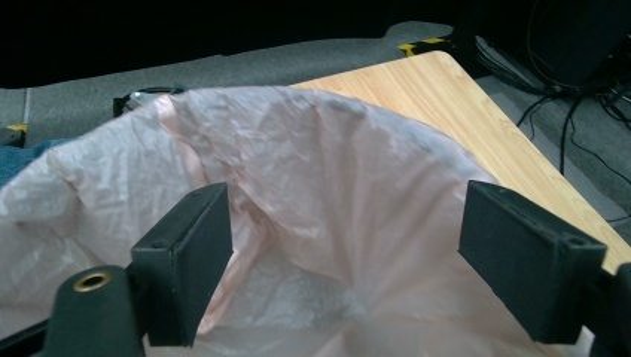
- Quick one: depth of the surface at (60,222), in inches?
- Its depth is about 5.8 inches.
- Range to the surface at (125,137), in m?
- Its depth is about 0.154 metres.
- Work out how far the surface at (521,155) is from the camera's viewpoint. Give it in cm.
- The surface at (521,155) sits about 50.2 centimetres away.
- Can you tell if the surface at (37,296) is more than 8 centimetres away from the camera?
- yes
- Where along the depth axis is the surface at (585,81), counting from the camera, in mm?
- The camera is 1355 millimetres from the surface at (585,81).
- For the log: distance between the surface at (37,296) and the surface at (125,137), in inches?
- That's roughly 3.2 inches.
